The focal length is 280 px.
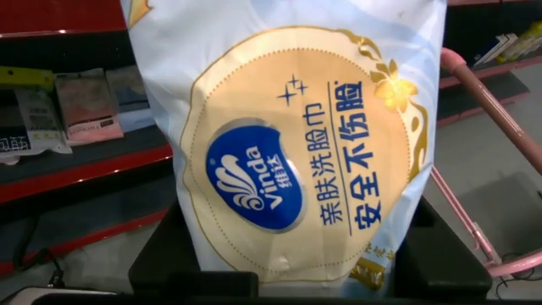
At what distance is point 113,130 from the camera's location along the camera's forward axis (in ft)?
2.279

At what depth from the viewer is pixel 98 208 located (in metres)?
1.009

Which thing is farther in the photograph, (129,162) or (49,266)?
(49,266)

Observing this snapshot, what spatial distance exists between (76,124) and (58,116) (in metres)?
0.066

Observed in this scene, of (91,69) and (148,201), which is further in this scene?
(148,201)

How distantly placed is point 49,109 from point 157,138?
0.259 metres

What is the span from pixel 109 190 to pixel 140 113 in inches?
18.92

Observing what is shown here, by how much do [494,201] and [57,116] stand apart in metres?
1.904

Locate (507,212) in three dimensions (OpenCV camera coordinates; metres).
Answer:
(1.238, 0.309, 1.455)

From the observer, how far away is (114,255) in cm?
101.6

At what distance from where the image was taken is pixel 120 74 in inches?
29.77

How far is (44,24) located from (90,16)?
0.052m

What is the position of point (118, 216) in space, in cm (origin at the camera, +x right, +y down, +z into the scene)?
(-55.6, 23.2, 101.6)

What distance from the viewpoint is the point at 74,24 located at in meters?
0.356

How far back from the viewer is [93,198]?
1015mm

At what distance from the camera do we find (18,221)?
3.066 feet

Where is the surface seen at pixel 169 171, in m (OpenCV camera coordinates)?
(-0.401, 0.074, 1.110)

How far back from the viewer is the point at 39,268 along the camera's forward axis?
93.6 cm

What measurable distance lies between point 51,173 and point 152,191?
0.442 m

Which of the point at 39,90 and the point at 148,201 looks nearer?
the point at 39,90

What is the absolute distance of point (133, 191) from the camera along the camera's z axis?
3.465ft
